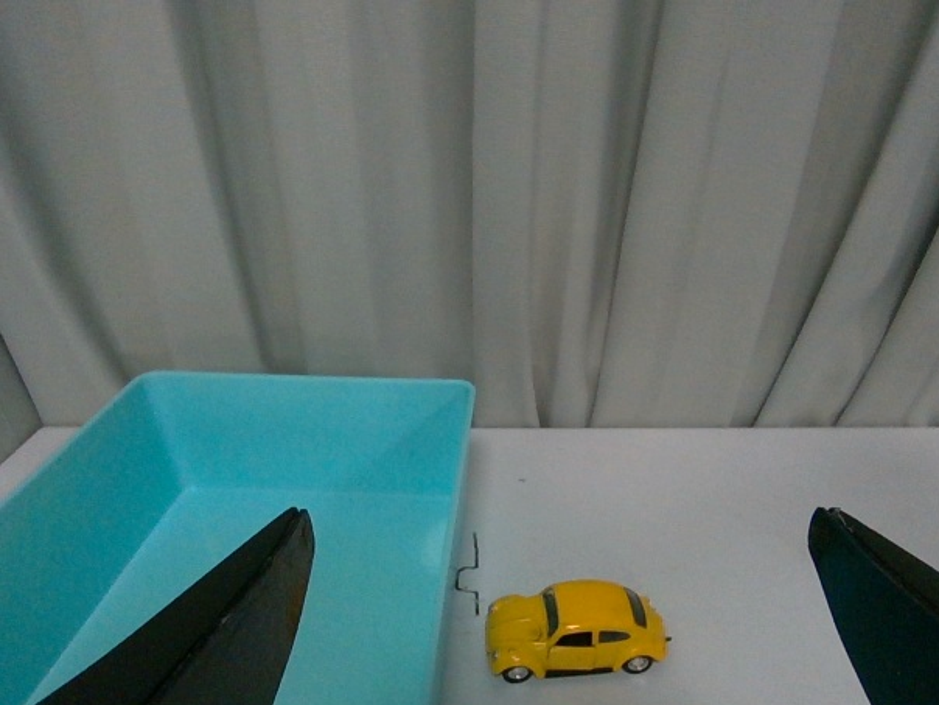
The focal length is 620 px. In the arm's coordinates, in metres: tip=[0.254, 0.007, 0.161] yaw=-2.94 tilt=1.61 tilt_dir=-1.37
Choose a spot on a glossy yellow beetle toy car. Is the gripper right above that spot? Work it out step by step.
Glossy yellow beetle toy car: pixel (579, 626)
Going straight down, the gripper lands: below the image
Offset right in the image ≈ 0.042 m
Offset up in the image ≈ 0.161 m
Image right, in the arm's axes = (cos(yaw), sin(yaw)) = (cos(-2.94), sin(-2.94)) = (-0.980, -0.200)
Image up, in the arm's axes = (-sin(yaw), cos(yaw)) = (0.200, -0.980)
Move = offset right · image right + offset up · image up = 0.042 · (-0.980, -0.200) + 0.161 · (0.200, -0.980) = (-0.009, -0.166) m
New position = tip + move = (0.254, 0.007) + (-0.009, -0.166) = (0.245, -0.159) m
Length of the move = √((-0.009)² + (-0.166)²) = 0.166 m
Lined up (within 0.02 m)? 0.166 ≥ 0.02, so no
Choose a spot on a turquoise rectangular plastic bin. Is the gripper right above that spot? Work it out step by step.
Turquoise rectangular plastic bin: pixel (195, 458)
Going straight down, the gripper lands: below the image
Offset right in the image ≈ -0.236 m
Offset up in the image ≈ 0.315 m
Image right, in the arm's axes = (cos(yaw), sin(yaw)) = (cos(-2.94), sin(-2.94)) = (-0.980, -0.200)
Image up, in the arm's axes = (-sin(yaw), cos(yaw)) = (0.200, -0.980)
Move = offset right · image right + offset up · image up = -0.236 · (-0.980, -0.200) + 0.315 · (0.200, -0.980) = (0.294, -0.261) m
New position = tip + move = (0.254, 0.007) + (0.294, -0.261) = (0.548, -0.254) m
Length of the move = √(0.294² + (-0.261)²) = 0.393 m
Lined up (within 0.02 m)? 0.393 ≥ 0.02, so no
